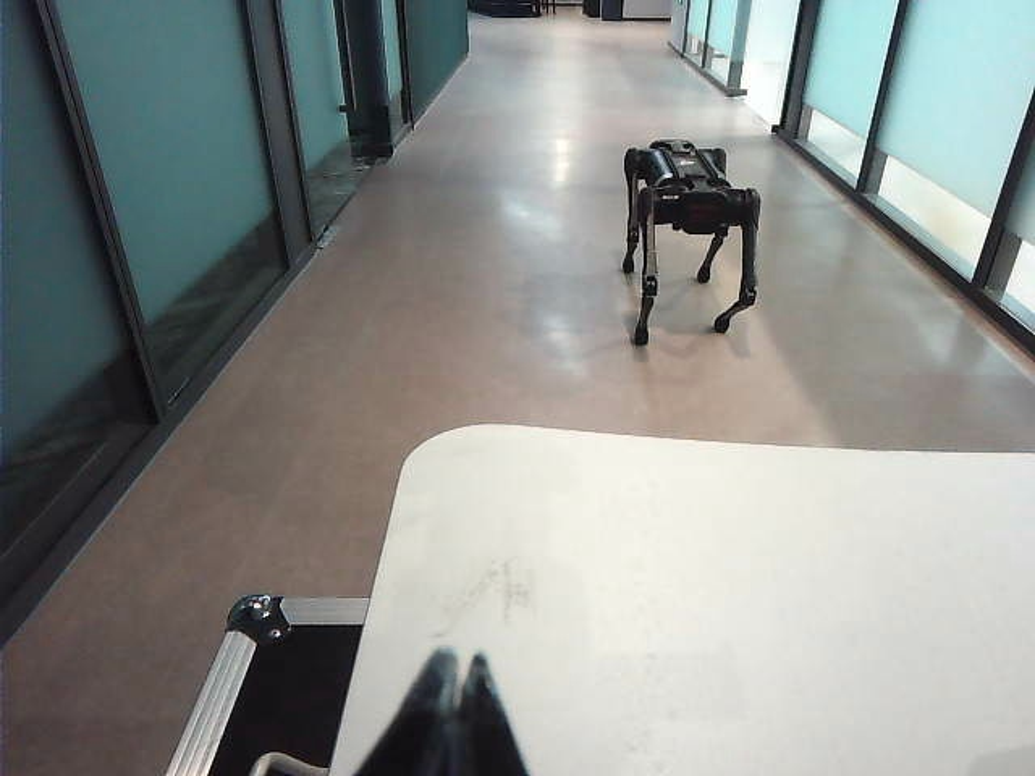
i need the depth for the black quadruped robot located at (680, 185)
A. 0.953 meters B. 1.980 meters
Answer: B
